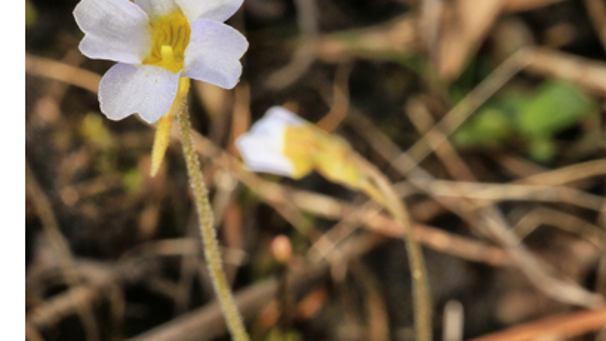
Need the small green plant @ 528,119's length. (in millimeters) ~18 mm
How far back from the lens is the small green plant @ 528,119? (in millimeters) ~151 mm
